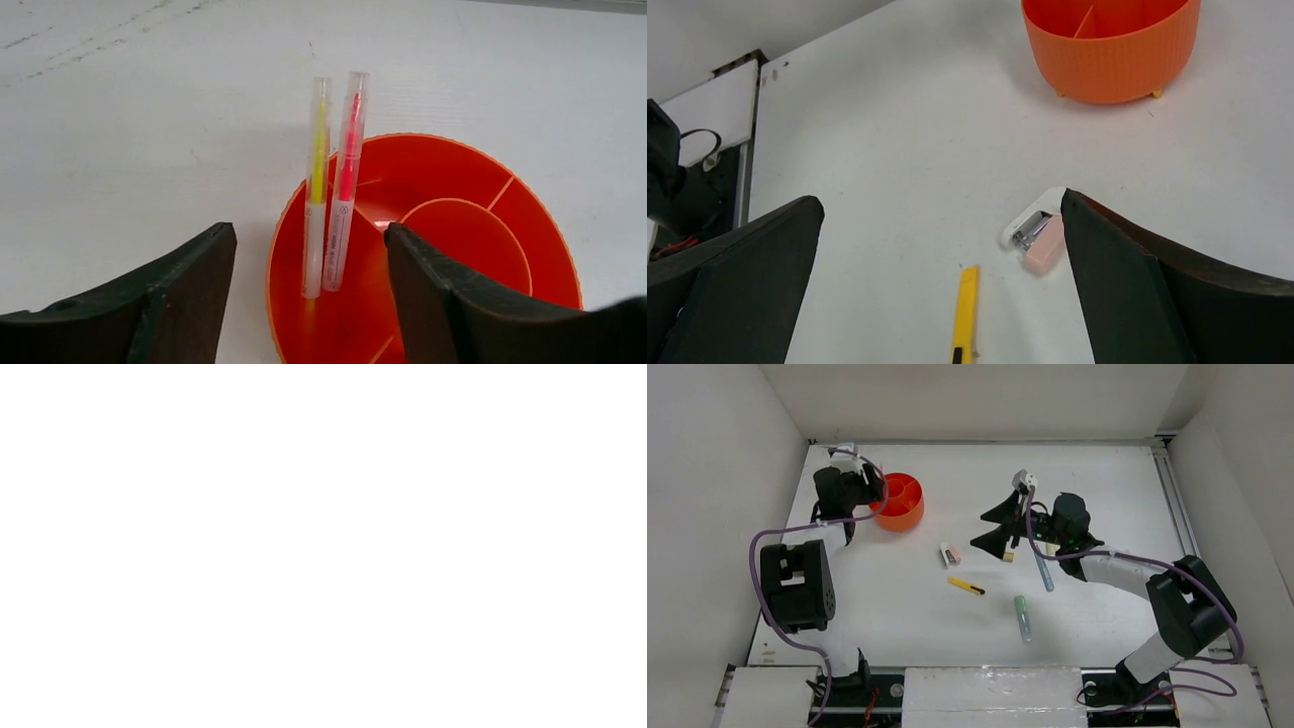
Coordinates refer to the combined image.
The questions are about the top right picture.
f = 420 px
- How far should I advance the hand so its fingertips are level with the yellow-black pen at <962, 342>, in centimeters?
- 0.6 centimeters.
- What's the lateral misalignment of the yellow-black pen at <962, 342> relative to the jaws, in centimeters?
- Right 1.0 centimeters.
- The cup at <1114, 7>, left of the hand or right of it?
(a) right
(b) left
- a
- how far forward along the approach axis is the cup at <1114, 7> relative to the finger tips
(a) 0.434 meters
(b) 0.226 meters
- b
